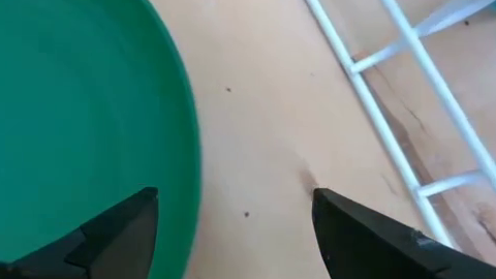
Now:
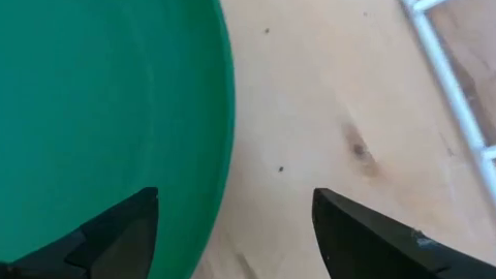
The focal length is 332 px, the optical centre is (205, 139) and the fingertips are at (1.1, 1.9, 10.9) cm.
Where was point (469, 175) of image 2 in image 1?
[411, 212]
